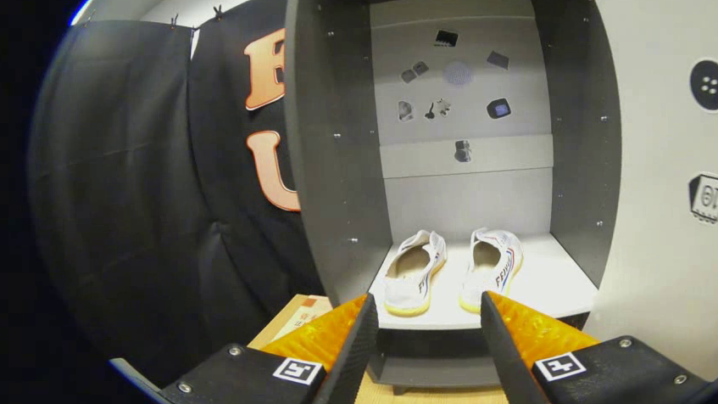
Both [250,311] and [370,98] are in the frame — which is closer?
[370,98]

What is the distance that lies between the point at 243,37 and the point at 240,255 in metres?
0.85

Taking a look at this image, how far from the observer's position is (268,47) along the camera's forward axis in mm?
709

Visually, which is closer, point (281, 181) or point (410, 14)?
point (410, 14)

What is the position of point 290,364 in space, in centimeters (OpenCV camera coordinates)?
(-2.9, 6.6, 8.2)

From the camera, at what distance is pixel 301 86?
0.870 feet

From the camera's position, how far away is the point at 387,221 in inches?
21.43

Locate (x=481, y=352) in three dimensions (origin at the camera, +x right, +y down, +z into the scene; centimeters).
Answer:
(19.6, 31.8, 39.4)

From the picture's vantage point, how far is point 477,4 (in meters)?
0.39

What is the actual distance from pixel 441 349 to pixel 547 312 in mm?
248

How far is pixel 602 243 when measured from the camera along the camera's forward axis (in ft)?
0.81

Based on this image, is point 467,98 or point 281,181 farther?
point 281,181

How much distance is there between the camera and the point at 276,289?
90.3cm

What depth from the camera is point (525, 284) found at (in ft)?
1.10

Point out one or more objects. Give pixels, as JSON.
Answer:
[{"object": "shoe cabinet door", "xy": [687, 144]}]

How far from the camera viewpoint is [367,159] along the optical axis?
1.503 feet

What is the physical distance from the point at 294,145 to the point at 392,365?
441 millimetres

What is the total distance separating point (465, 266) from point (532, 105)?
1.185 ft
